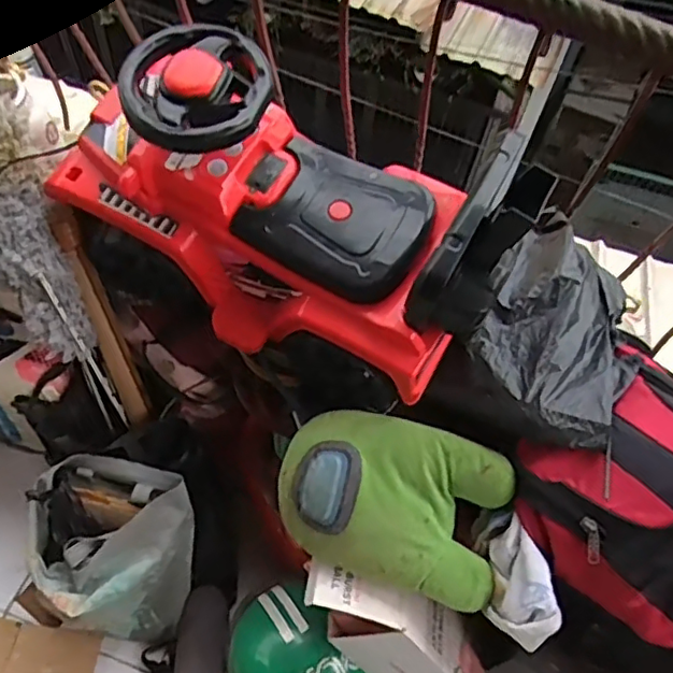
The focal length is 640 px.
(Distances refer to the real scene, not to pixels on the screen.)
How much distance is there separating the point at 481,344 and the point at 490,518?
24.2 cm

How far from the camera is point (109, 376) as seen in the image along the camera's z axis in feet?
3.53

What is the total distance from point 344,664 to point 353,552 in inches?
8.90

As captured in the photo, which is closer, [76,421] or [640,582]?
[640,582]

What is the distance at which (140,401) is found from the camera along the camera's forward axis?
1.08 metres

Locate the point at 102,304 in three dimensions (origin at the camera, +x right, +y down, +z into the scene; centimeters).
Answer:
(-37.4, -5.1, 101.6)

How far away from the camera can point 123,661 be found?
113.0 centimetres

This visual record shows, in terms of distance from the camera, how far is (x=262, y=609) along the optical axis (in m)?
1.02

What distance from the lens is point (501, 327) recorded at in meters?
0.91

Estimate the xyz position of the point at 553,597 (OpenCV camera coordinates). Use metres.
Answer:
(0.272, 0.328, 0.799)

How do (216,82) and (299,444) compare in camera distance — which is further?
(299,444)

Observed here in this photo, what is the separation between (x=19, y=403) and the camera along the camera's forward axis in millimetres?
1077

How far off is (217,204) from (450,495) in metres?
0.50

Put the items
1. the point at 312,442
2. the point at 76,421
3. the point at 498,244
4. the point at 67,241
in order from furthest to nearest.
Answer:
the point at 76,421 > the point at 67,241 > the point at 312,442 > the point at 498,244

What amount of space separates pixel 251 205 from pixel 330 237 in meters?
0.11

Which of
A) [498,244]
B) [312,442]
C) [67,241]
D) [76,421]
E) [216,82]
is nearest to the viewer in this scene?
[498,244]

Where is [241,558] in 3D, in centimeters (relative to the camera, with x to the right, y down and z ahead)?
(-17.7, 41.2, 117.9)

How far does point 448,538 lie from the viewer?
0.86 m

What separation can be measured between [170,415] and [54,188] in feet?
1.38

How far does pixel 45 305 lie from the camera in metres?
0.96

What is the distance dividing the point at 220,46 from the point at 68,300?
1.464 feet

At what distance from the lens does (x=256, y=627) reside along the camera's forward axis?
101.7cm

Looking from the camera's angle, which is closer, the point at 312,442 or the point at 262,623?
the point at 312,442
